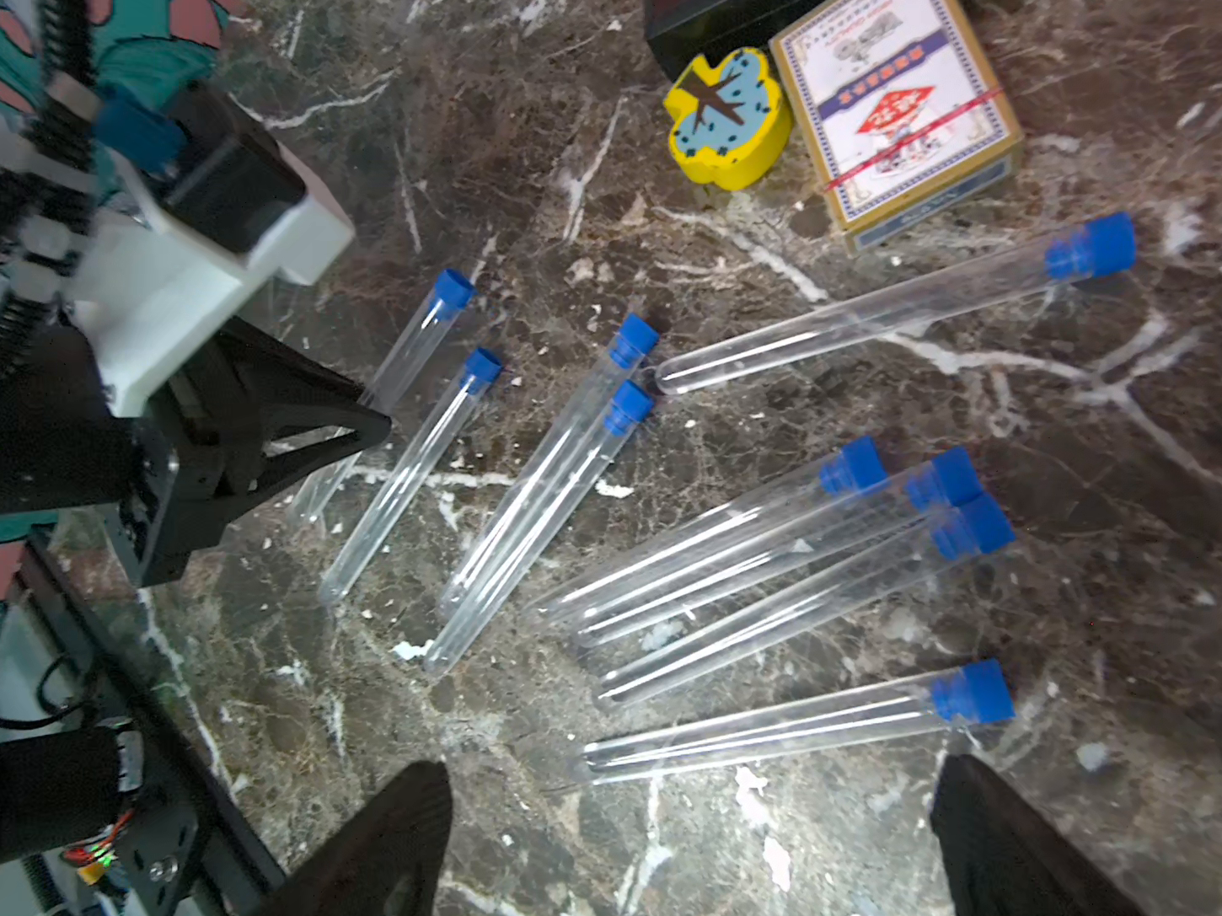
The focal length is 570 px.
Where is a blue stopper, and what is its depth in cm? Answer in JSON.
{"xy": [972, 692], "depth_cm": 16.3}
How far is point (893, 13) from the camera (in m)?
0.201
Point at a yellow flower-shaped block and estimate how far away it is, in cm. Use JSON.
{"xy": [726, 119], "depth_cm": 23.1}
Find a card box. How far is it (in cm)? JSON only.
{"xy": [898, 94], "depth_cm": 19.6}
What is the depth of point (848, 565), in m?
0.196
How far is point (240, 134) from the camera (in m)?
0.162
